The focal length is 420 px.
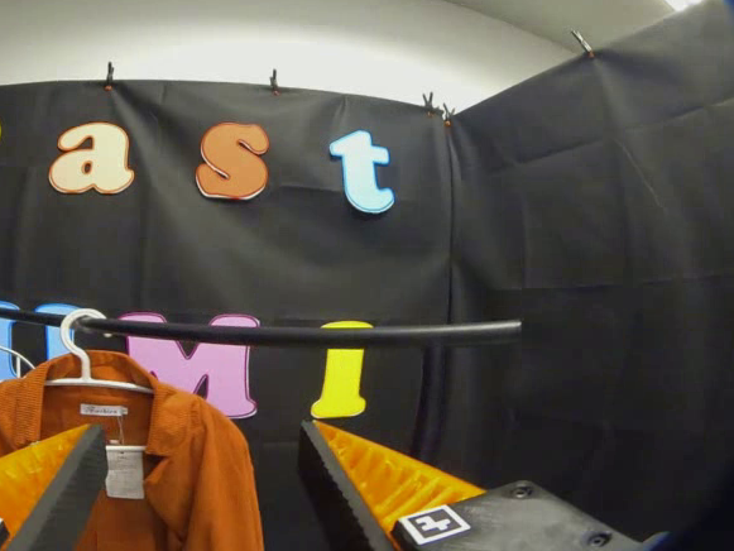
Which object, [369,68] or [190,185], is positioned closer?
[190,185]

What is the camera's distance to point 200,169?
972 millimetres

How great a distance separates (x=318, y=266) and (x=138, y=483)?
0.782 metres

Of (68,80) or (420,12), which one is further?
(420,12)

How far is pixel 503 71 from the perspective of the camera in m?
2.390

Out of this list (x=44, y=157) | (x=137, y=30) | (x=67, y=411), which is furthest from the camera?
(x=137, y=30)

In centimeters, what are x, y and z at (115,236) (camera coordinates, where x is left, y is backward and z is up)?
(60.4, -84.3, 10.4)

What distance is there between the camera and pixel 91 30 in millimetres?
1166

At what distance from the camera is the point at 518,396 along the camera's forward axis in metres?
1.097

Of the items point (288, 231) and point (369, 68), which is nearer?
point (288, 231)

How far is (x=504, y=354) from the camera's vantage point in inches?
45.36

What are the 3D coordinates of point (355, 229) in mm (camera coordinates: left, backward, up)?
(30, -1152, 146)

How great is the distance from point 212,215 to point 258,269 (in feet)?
0.651

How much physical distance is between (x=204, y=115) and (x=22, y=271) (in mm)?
708

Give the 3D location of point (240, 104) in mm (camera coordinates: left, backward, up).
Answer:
(345, -1078, 586)

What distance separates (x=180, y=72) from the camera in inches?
42.04

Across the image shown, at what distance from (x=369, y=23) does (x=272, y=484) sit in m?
2.411

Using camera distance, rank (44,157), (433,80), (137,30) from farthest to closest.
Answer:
(433,80)
(137,30)
(44,157)

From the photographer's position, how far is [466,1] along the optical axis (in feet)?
7.935

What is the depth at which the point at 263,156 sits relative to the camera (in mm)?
1064

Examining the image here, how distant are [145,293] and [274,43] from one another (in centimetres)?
144.7

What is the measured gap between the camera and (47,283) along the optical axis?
738 mm

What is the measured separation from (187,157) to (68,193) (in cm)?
34.3
